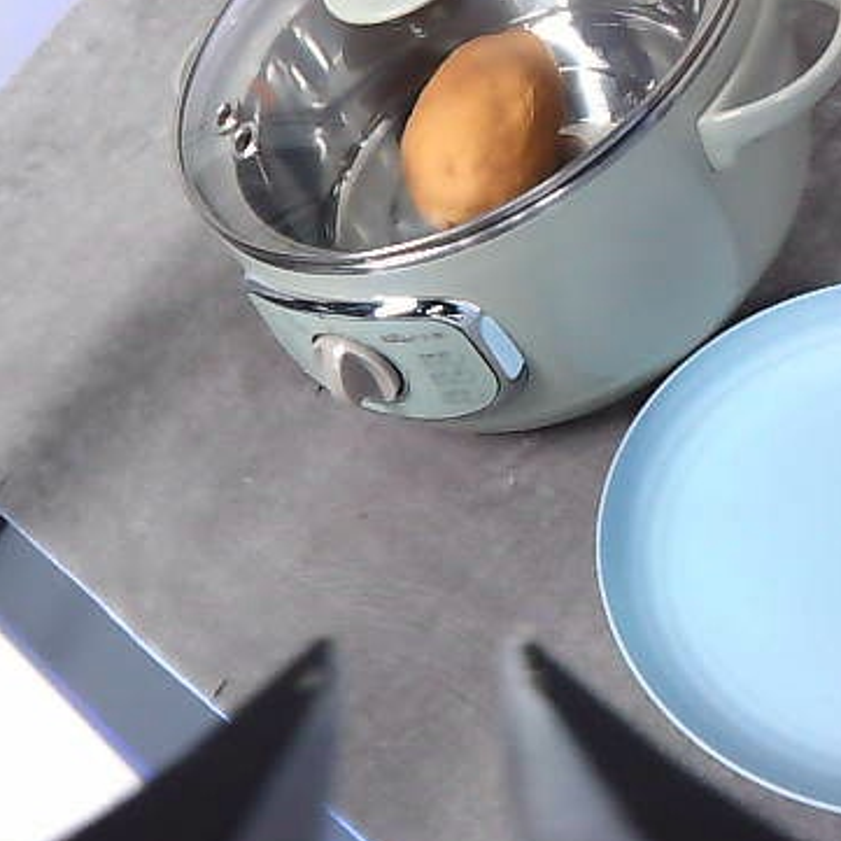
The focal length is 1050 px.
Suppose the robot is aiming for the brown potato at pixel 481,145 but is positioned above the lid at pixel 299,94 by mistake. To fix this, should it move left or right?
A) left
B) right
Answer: B) right
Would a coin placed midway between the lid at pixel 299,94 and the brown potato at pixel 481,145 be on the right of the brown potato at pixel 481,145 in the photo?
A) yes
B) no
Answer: B) no
